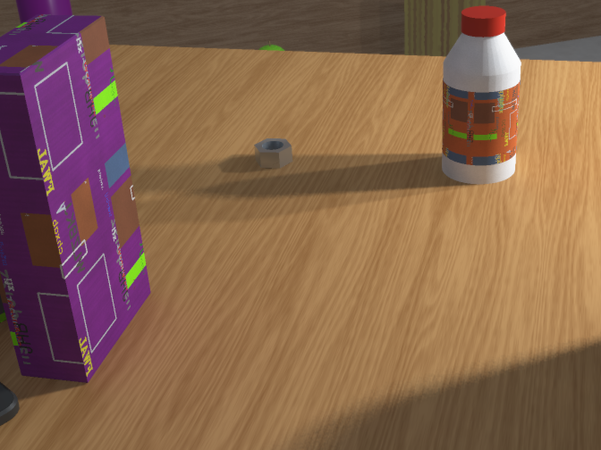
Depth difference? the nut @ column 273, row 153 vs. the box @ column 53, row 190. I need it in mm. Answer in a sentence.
The additional distance from the camera to the nut @ column 273, row 153, beyond the box @ column 53, row 190, is 261 millimeters.
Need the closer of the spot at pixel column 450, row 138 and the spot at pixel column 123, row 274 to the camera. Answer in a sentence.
Out of the spot at pixel column 450, row 138 and the spot at pixel column 123, row 274, closest to the camera is the spot at pixel column 123, row 274.
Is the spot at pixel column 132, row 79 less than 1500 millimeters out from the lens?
Yep.
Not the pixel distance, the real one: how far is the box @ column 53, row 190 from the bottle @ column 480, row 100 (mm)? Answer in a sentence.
Going straight from the box @ column 53, row 190 to the bottle @ column 480, row 100 covers 317 millimeters.
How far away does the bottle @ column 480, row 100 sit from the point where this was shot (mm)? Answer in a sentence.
The camera depth at the bottle @ column 480, row 100 is 641 millimeters.
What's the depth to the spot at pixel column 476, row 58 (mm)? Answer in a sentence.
Relative to the camera, the spot at pixel column 476, row 58 sits at a depth of 634 millimeters.
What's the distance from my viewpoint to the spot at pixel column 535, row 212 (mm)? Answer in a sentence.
The spot at pixel column 535, row 212 lies at roughly 630 millimeters from the camera.
